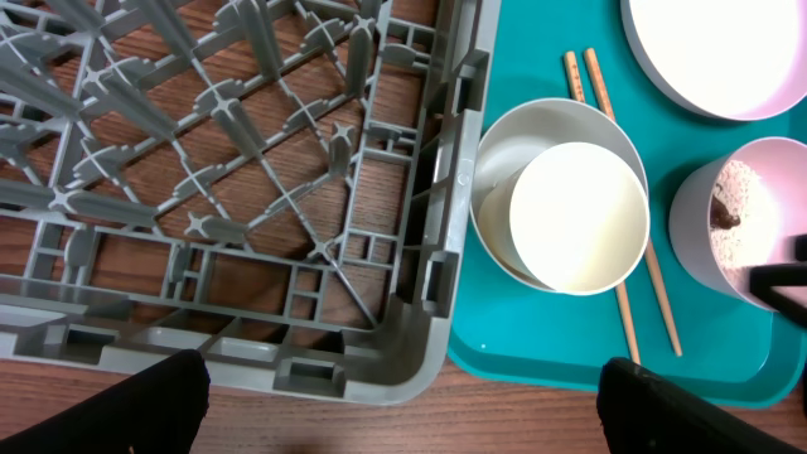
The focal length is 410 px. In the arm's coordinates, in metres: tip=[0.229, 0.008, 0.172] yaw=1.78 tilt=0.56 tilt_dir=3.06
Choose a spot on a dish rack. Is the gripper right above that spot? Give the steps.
Dish rack: pixel (80, 323)
Spot straight below the gripper: (355, 300)
Offset right in the picture ≈ -0.123 m
Offset up in the picture ≈ -0.003 m
Picture right, in the arm's axes = (cos(yaw), sin(yaw)) = (cos(1.78), sin(1.78)) = (-0.208, 0.978)
Picture up, in the arm's axes = (-sin(yaw), cos(yaw)) = (-0.978, -0.208)
Move = offset right × picture right + offset up × picture up = -0.123 × (-0.208, 0.978) + (-0.003) × (-0.978, -0.208) = (0.029, -0.120) m
New position = tip + move = (0.229, 0.008) + (0.029, -0.120) = (0.258, -0.112) m
Distance to move = √(0.029² + (-0.120)²) = 0.123 m
Lined up (within 0.02 m)? 0.123 ≥ 0.02, so no
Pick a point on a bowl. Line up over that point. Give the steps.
Bowl: pixel (550, 121)
Spot straight below the gripper: (355, 300)
Offset right in the picture ≈ 0.119 m
Offset up in the picture ≈ 0.115 m
Picture right, in the arm's axes = (cos(yaw), sin(yaw)) = (cos(1.78), sin(1.78)) = (-0.208, 0.978)
Picture up, in the arm's axes = (-sin(yaw), cos(yaw)) = (-0.978, -0.208)
Move = offset right × picture right + offset up × picture up = 0.119 × (-0.208, 0.978) + 0.115 × (-0.978, -0.208) = (-0.137, 0.092) m
New position = tip + move = (0.229, 0.008) + (-0.137, 0.092) = (0.092, 0.100) m
Distance to move = √((-0.137)² + 0.092²) = 0.165 m
Lined up to begin with (within 0.02 m)? 0.165 ≥ 0.02, so no
